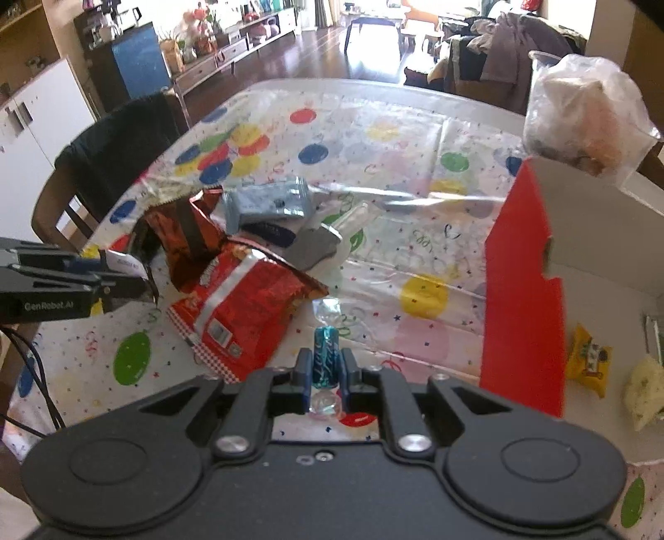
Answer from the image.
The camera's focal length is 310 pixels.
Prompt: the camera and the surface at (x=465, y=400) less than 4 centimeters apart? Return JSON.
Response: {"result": false}

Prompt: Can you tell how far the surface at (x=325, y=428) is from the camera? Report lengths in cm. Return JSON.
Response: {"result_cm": 20.1}

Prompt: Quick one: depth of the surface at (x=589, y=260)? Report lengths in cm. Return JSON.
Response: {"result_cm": 23.3}

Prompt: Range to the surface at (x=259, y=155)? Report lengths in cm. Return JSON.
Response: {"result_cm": 37.2}

